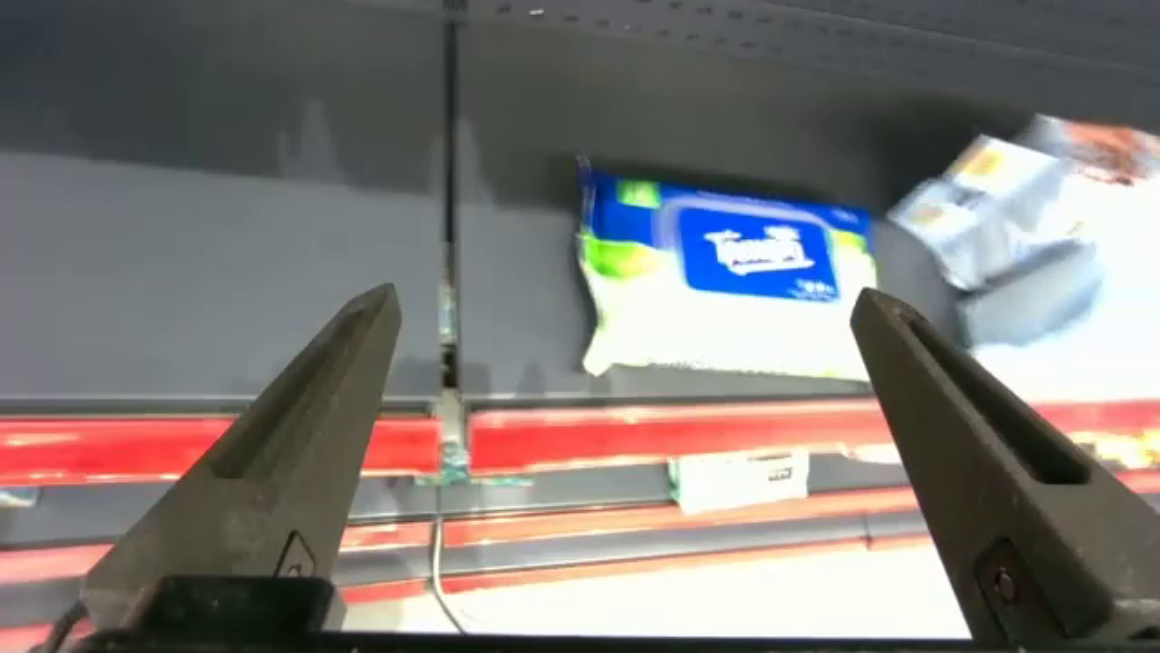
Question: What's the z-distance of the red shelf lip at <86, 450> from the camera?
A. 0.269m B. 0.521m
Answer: A.

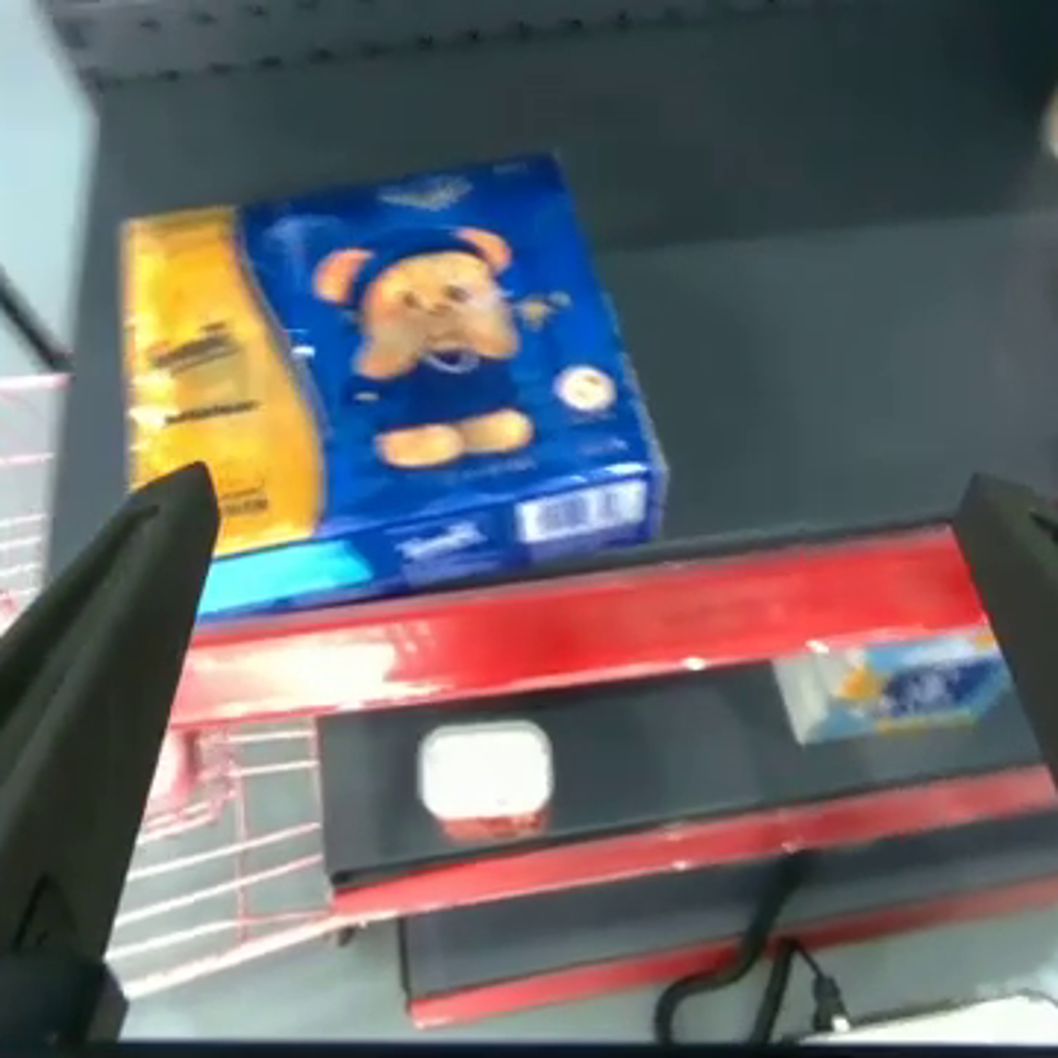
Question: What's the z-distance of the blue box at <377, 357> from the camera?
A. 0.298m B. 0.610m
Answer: A.

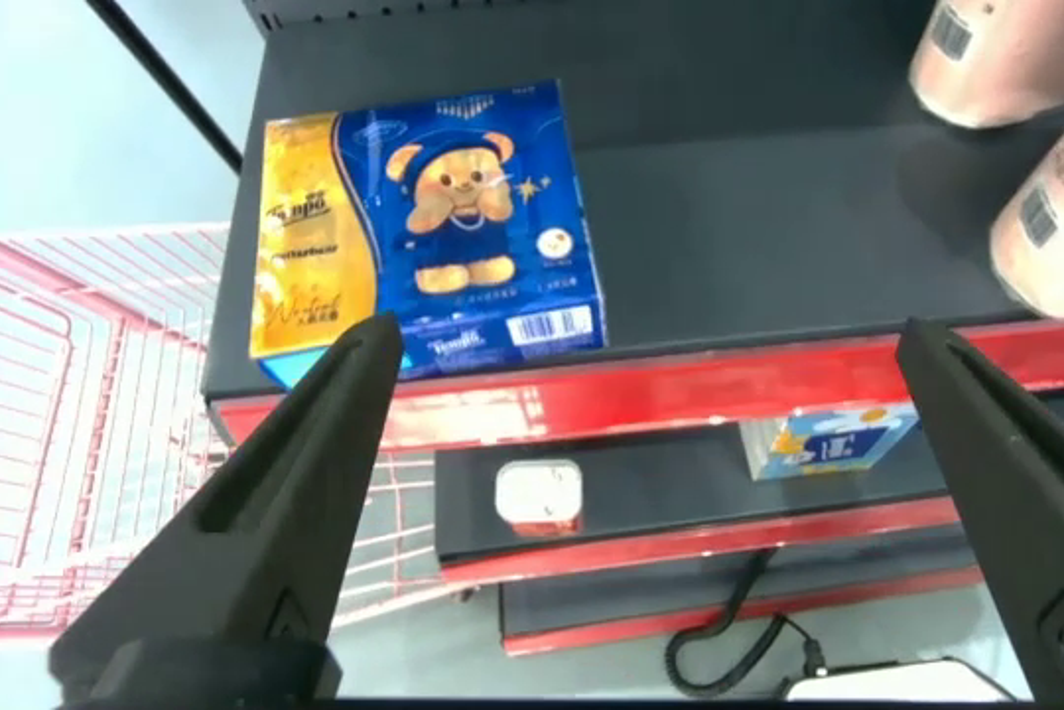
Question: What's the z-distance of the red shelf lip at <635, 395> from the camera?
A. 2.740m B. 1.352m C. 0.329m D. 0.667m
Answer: C.

